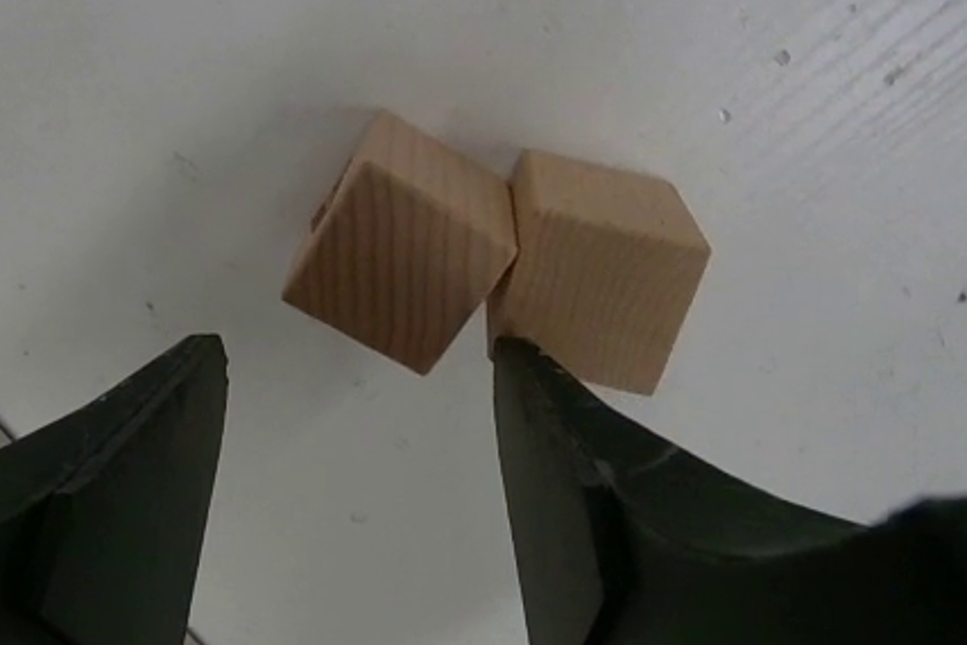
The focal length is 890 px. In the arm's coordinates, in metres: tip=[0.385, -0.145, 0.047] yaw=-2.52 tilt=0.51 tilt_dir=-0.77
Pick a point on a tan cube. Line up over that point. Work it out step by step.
Tan cube: pixel (614, 252)
Going straight down, the gripper lands at: (353, 348)
Offset right in the image ≈ 0.042 m
Offset up in the image ≈ 0.019 m
Image right, in the arm's axes = (cos(yaw), sin(yaw)) = (cos(-2.52), sin(-2.52)) = (-0.813, -0.582)
Image up, in the arm's axes = (-sin(yaw), cos(yaw)) = (0.582, -0.813)
Move = offset right × image right + offset up × image up = 0.042 × (-0.813, -0.582) + 0.019 × (0.582, -0.813) = (-0.023, -0.040) m
Target = tip + move = (0.385, -0.145) + (-0.023, -0.040) = (0.362, -0.185) m
Length of the move = √((-0.023)² + (-0.040)²) = 0.046 m
Lined up to begin with (within 0.02 m)? 0.046 ≥ 0.02, so no
